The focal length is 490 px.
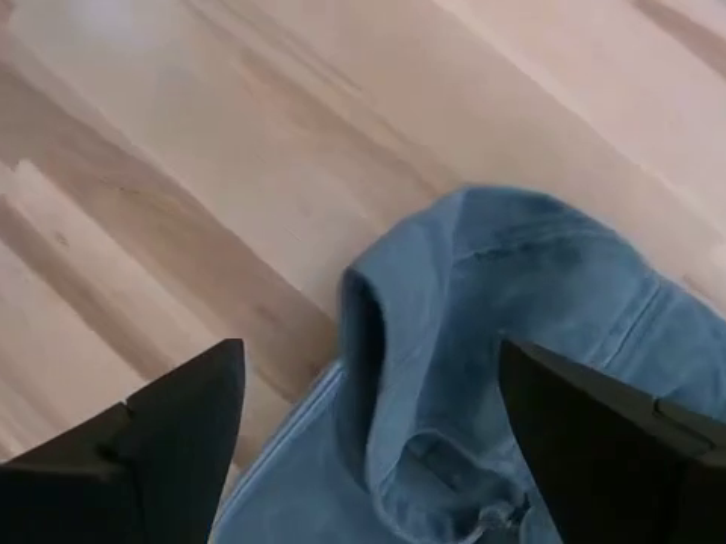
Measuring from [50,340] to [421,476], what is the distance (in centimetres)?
20.1

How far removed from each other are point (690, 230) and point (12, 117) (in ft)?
1.052

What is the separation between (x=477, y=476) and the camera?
205mm

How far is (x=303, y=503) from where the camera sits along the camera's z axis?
21.1 centimetres

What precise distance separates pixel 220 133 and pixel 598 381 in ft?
0.643

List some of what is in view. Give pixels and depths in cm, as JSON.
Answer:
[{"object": "hat", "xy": [552, 295], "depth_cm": 19.2}]

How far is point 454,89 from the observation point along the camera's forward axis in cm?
21.1

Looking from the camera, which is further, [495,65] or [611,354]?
[495,65]

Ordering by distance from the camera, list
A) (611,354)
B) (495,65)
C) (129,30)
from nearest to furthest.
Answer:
(611,354), (495,65), (129,30)

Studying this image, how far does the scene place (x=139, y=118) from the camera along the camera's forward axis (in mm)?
232

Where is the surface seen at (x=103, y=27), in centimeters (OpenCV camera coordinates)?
(-12.7, -11.9, 23.0)

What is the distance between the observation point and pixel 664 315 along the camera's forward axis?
18.9cm

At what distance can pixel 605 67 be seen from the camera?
0.202 meters

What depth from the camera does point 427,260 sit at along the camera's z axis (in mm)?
179

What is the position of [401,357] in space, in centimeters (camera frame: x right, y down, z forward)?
(1.3, 3.1, 17.7)

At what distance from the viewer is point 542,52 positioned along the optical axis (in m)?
0.205

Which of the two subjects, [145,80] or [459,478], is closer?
[459,478]

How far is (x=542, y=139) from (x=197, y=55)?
16.0 cm
